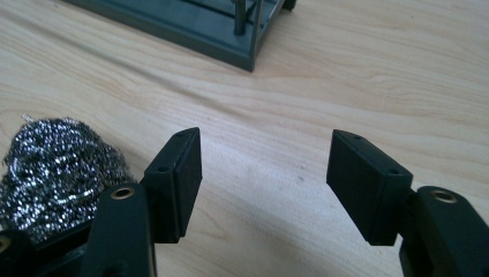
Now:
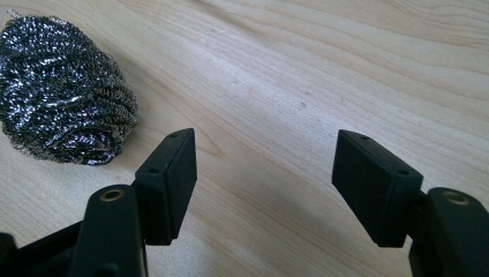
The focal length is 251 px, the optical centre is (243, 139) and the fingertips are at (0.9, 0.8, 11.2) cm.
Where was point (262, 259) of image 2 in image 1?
out of view
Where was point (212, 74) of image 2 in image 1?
[212, 158]
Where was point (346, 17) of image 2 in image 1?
[323, 101]
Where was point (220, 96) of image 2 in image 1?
[221, 178]
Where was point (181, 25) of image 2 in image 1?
[179, 117]
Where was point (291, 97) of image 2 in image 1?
[288, 173]
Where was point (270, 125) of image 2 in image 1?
[273, 201]
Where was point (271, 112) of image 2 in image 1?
[272, 189]
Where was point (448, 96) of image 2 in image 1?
[425, 158]
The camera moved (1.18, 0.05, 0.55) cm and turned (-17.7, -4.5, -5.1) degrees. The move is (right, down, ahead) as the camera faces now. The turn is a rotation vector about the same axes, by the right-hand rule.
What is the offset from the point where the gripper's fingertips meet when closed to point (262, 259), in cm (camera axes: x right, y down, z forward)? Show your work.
Match in image 1: out of view, so can't triangulate
Estimated depth ~ 12.0 cm
Right of the camera = (x - centre x) * depth / focal length = (262 - 243) * 12.0 / 251 = 0.9 cm
Down from the camera = (y - centre y) * depth / focal length = (259 - 139) * 12.0 / 251 = 5.7 cm
From the fingertips = (right, down, depth) - fingertips = (0.9, 5.7, 12.0) - (0.9, 0.8, 11.2) = (0.0, 4.9, 0.8) cm
Between the fingers? no
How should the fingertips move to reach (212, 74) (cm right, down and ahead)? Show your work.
Match in image 1: (212, 158)
Lens distortion: small
Without the rotation = (212, 158) rotated by (17.7, 4.5, 5.1) degrees = (233, 77)
Shift in x = 233 - 212 = 21 px
Pixels from centre = 233 - 243 = -10 px
Depth = (focal length * move right - pixels from centre * move ahead) / shift = (251 * 1.18 - (-10) * 0.55) / 21 = (296.18 - (-5.5)) / 21 = 301.68 / 21 = 14.4 cm
Right of the camera = (x - centre x) * depth / focal length = (212 - 243) * 14.4 / 251 = -1.8 cm
Down from the camera = (y - centre y) * depth / focal length = (74 - 139) * 14.4 / 251 = -3.7 cm
From the fingertips = (right, down, depth) - fingertips = (-1.8, -3.7, 14.4) - (0.9, 0.8, 11.2) = (-2.7, -4.5, 3.2) cm
Between the fingers? no
